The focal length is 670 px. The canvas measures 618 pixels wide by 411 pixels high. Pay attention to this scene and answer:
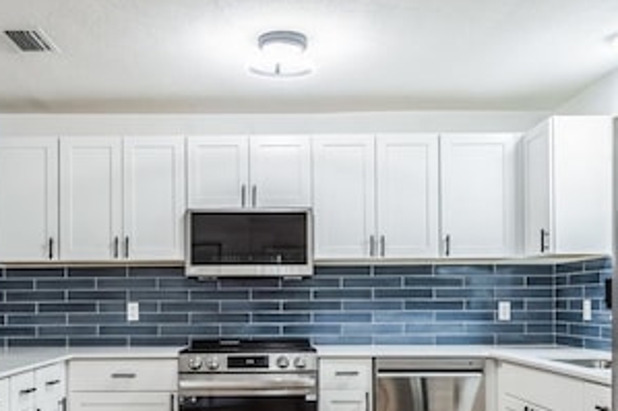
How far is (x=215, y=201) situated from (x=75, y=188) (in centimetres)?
81

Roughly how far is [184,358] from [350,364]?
887mm

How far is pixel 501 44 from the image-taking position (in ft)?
10.4

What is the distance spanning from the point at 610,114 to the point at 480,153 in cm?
71

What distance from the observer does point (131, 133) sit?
13.4ft

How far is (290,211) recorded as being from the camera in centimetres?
384

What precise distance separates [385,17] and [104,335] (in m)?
2.56

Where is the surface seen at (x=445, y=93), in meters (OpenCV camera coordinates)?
(0.75, -0.60, 3.91)

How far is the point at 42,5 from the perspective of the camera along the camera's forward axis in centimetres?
262

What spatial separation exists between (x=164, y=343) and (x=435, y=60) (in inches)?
89.3

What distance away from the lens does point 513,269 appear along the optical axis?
4.29 meters

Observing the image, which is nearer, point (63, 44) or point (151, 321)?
point (63, 44)

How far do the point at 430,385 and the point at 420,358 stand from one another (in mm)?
153

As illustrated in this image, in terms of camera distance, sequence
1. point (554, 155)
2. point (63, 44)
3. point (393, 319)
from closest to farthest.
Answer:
1. point (63, 44)
2. point (554, 155)
3. point (393, 319)

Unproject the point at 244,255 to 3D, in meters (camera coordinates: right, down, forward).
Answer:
(-0.37, 0.29, 3.79)

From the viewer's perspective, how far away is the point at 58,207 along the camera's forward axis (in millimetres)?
3840

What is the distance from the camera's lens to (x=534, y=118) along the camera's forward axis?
14.0 feet

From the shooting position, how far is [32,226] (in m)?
3.82

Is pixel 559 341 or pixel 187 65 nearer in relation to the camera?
pixel 187 65

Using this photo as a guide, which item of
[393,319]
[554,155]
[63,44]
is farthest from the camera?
[393,319]

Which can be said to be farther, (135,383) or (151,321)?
(151,321)

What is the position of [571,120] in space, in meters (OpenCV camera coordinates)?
(1.32, -0.41, 3.58)

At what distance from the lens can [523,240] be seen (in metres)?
3.90
